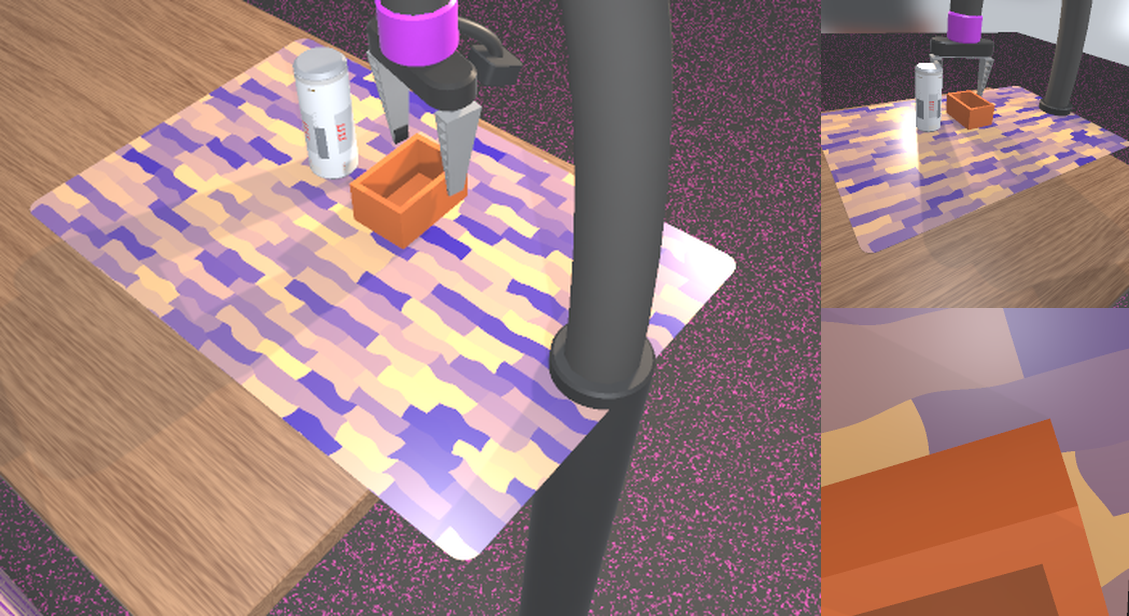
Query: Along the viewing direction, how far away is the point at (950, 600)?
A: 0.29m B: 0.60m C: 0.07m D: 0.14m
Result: D
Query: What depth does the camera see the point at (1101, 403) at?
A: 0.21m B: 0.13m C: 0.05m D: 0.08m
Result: B
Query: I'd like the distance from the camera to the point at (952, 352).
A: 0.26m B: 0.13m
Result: B
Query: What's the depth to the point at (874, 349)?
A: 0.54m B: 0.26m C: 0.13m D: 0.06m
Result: C
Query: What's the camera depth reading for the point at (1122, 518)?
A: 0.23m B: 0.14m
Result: B
